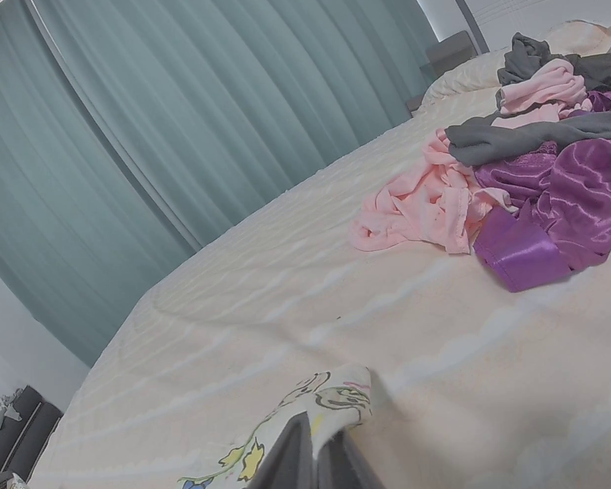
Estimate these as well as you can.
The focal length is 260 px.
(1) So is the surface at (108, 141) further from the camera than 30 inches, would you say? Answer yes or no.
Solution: yes
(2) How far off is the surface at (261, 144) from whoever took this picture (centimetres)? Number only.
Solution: 127.9
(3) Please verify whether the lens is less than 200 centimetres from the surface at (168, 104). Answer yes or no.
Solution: yes
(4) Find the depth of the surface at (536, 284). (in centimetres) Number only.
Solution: 12.6
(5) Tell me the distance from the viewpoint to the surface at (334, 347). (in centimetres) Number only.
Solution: 18.9
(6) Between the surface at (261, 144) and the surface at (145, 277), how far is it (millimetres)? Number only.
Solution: 1093
